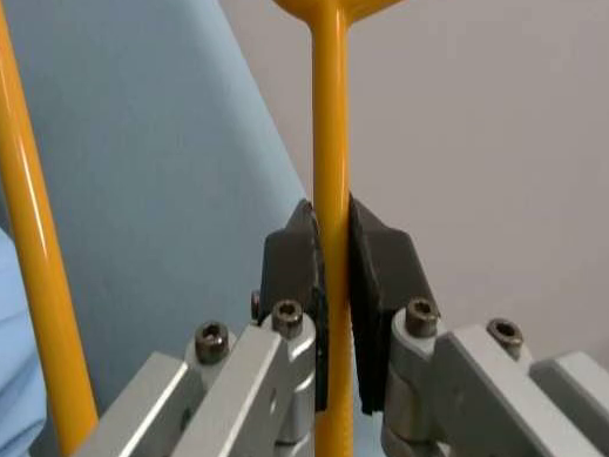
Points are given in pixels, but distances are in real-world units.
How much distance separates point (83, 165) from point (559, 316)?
0.77 meters

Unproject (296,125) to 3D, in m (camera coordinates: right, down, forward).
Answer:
(-0.014, -0.134, 0.659)

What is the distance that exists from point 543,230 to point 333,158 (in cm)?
62.6

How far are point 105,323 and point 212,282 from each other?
0.18 m

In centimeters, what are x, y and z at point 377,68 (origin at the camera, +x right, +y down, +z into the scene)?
(12.1, -19.9, 63.7)

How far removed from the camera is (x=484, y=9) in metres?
0.61

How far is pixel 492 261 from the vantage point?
2.071 ft

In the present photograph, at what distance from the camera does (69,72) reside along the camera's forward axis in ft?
1.81

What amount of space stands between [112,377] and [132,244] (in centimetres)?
15.5

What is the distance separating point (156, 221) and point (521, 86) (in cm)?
58.9

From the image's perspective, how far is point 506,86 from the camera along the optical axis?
61.5 centimetres

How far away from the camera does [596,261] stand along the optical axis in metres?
0.61

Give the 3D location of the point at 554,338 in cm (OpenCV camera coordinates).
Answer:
(40.7, 13.5, 62.5)

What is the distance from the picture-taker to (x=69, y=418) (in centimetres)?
10.8

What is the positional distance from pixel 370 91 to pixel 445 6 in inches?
6.03

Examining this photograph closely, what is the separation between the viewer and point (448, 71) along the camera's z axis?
24.56 inches

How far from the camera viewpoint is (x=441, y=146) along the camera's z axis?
2.072ft

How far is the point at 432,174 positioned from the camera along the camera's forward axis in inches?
25.01
